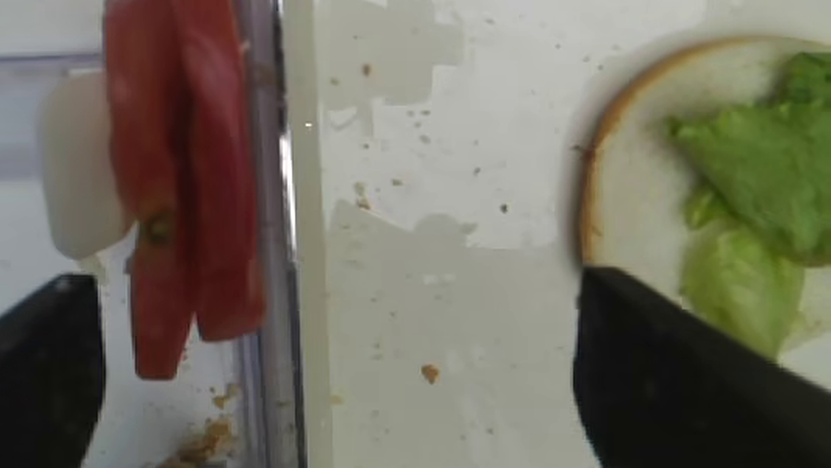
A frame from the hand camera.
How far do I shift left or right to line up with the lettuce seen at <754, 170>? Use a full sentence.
In the left-right direction, the lettuce seen at <754, 170> is displaced from the claw by 103 millimetres to the right.
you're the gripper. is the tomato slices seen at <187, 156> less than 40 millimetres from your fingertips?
No
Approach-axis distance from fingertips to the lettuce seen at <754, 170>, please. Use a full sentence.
The forward offset of the lettuce seen at <754, 170> from the gripper's fingertips along the gripper's axis is 72 millimetres.
